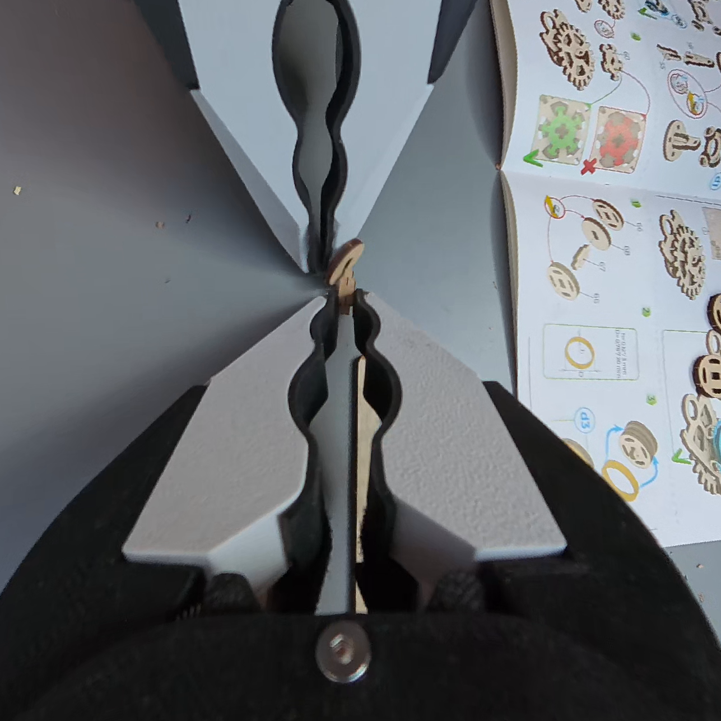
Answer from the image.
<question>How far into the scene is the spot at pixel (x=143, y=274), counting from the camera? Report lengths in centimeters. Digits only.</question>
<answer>14.1</answer>
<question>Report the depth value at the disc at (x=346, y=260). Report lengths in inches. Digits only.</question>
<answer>5.7</answer>
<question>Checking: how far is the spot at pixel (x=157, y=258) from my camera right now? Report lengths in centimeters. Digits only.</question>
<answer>14.2</answer>
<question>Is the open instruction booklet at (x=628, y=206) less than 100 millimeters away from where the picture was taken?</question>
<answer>no</answer>
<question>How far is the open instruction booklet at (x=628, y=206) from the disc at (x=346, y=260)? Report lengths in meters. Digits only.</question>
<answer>0.139</answer>
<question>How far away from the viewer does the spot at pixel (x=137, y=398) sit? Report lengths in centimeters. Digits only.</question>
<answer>13.7</answer>
